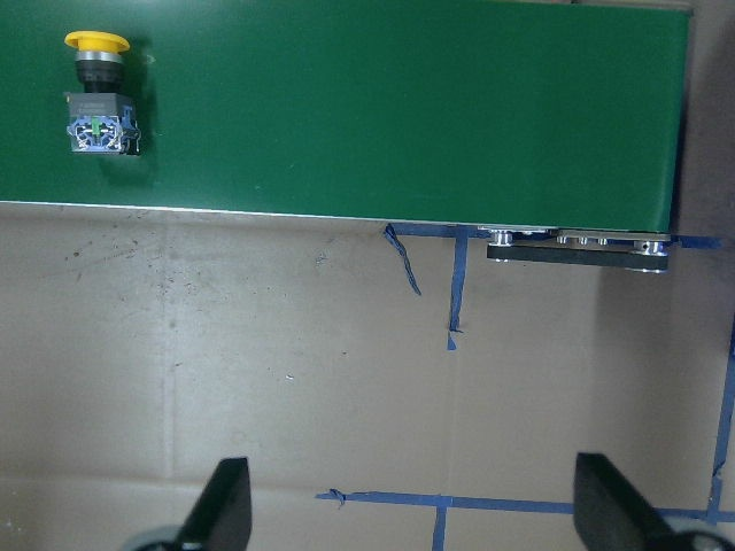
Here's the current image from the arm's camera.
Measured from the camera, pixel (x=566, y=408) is 18.2 in away.
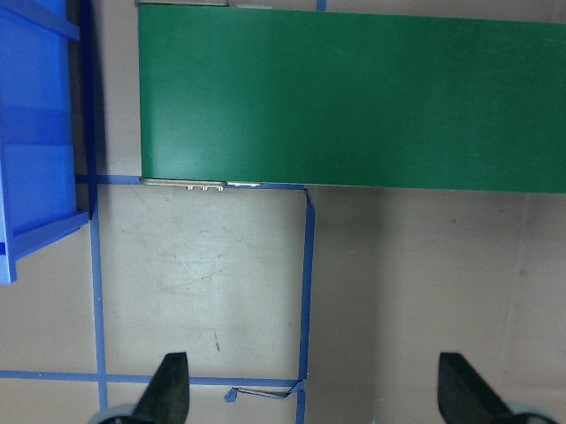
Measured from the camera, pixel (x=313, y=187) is 17.8 in away.
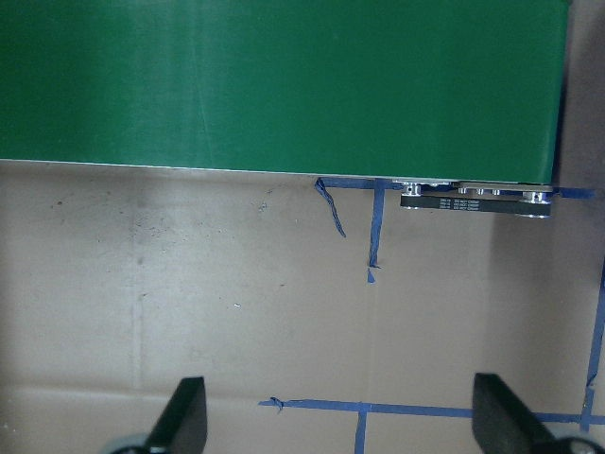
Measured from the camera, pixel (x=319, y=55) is 14.4 in away.
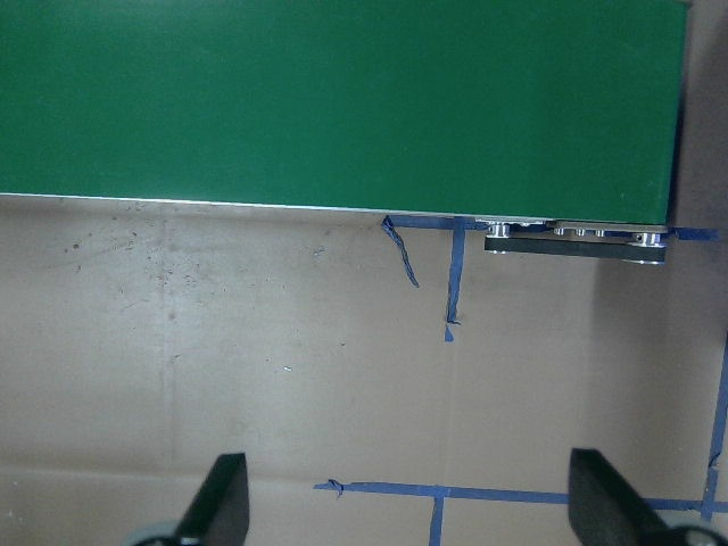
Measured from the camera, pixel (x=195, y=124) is 14.7 in away.
